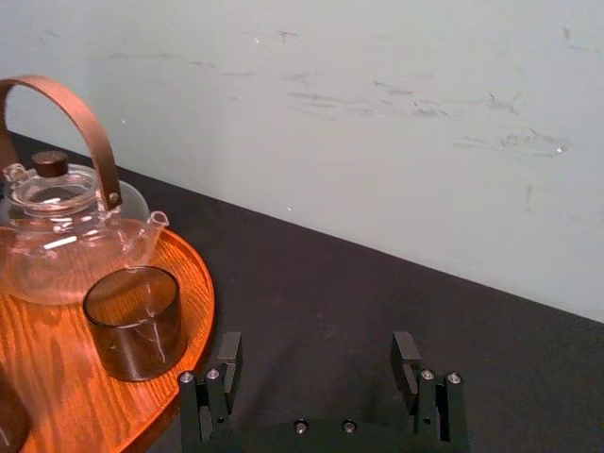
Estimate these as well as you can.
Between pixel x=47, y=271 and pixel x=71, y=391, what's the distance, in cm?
About 10.3 centimetres.

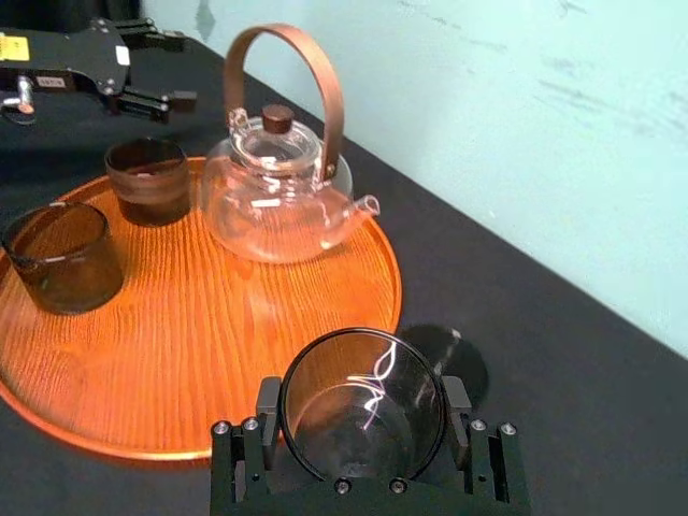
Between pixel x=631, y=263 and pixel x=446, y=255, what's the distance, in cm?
About 17.0 centimetres.

